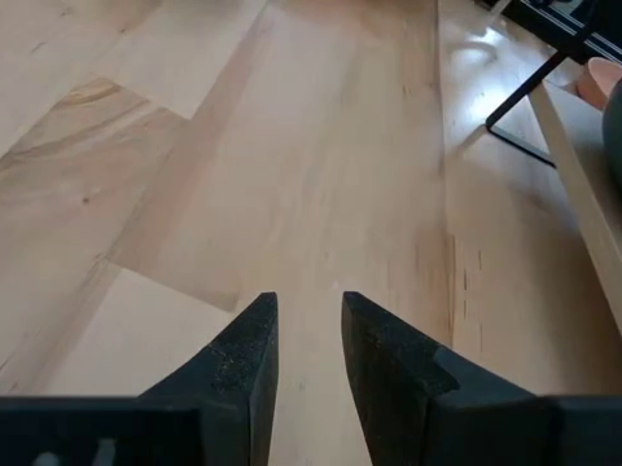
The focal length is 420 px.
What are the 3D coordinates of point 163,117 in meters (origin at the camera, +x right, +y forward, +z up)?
(-0.062, 0.174, 0.049)

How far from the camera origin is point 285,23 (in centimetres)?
26.1

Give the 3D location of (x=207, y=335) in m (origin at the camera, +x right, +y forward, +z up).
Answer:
(-0.033, 0.133, -0.033)

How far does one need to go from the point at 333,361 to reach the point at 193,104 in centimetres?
12.5

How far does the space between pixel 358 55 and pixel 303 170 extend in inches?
5.03

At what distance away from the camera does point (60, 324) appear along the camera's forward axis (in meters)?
0.114

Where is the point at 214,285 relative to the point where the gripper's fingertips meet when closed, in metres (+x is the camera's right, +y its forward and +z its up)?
(-0.035, 0.034, 0.001)

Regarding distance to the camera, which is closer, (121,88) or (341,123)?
(121,88)

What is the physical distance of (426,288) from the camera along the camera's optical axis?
0.634 feet

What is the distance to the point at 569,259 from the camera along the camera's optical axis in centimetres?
26.4

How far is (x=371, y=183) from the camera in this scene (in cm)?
21.5

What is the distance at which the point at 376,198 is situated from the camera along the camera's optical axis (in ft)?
0.690

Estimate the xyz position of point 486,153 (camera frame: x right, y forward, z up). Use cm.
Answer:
(11.5, 28.9, 5.3)

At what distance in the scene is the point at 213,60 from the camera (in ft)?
0.688

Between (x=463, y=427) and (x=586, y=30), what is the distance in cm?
31.4

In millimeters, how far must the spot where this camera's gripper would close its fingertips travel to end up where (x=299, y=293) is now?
50

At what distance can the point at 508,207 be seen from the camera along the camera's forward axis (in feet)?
0.866

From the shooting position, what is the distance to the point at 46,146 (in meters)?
0.141

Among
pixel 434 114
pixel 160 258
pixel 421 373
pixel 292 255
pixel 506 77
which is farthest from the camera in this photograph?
pixel 506 77

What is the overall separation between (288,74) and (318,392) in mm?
169

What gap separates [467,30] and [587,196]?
25.3 cm

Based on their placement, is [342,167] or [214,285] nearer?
[214,285]

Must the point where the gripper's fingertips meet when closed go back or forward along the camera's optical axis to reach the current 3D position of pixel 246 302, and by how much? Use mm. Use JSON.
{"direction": "forward", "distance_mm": 37}

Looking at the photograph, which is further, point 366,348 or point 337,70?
point 337,70

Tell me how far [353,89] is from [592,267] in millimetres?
182

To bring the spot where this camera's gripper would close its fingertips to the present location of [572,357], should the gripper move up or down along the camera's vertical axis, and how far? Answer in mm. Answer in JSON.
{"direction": "down", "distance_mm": 42}

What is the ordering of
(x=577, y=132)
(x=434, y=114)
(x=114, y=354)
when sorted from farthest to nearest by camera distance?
(x=434, y=114)
(x=577, y=132)
(x=114, y=354)
